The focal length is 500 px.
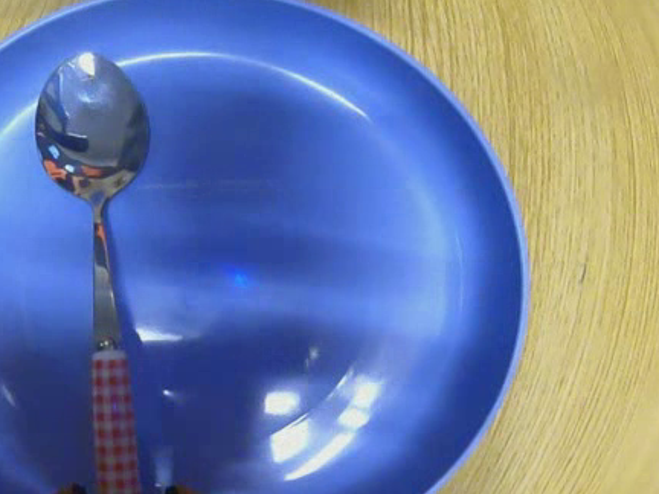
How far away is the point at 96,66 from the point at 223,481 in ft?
0.54

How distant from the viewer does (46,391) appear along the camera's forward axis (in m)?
0.14

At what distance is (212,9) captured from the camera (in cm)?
14.4

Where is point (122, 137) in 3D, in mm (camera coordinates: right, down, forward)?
(-62, -41, 145)

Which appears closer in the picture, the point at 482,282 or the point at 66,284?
the point at 66,284

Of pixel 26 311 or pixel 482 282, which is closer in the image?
pixel 26 311

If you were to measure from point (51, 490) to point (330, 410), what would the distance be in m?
0.10

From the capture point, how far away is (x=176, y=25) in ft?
0.48

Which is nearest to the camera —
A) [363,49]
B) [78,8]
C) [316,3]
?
[78,8]

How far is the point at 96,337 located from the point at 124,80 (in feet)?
0.32

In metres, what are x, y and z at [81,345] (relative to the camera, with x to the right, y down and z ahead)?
(-0.079, 0.037, 0.144)

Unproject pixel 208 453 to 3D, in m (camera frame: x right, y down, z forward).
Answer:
(-0.036, 0.080, 0.152)

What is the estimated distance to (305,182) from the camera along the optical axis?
0.545 feet

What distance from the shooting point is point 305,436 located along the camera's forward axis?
0.16 metres

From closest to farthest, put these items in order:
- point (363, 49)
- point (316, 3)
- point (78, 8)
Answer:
point (78, 8)
point (363, 49)
point (316, 3)

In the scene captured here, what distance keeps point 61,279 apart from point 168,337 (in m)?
0.04

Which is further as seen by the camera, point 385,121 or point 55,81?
point 385,121

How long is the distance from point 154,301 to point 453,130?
11.8cm

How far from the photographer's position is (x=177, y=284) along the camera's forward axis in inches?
6.11

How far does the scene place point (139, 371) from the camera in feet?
0.49

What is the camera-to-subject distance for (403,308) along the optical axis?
0.17m

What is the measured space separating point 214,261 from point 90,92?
0.245 ft

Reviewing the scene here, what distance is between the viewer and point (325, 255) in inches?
6.57
